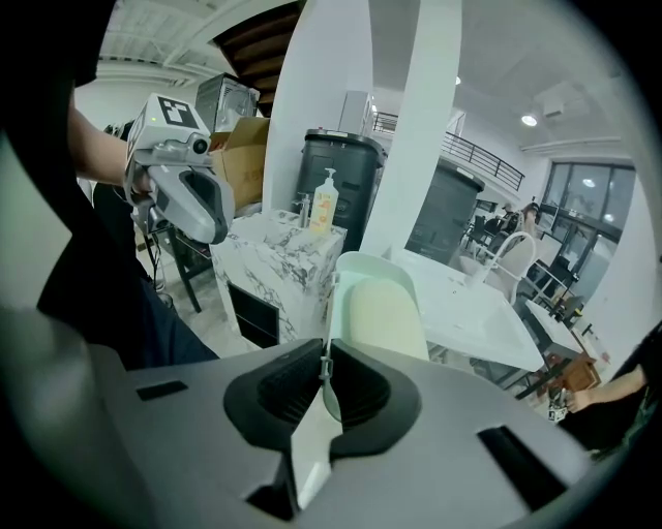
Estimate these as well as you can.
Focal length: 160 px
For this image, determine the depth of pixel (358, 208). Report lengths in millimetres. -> 1033 mm
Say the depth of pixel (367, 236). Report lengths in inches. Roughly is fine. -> 31 in
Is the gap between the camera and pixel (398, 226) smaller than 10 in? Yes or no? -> no
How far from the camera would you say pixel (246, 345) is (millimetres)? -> 872 mm
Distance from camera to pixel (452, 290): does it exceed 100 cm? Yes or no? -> no
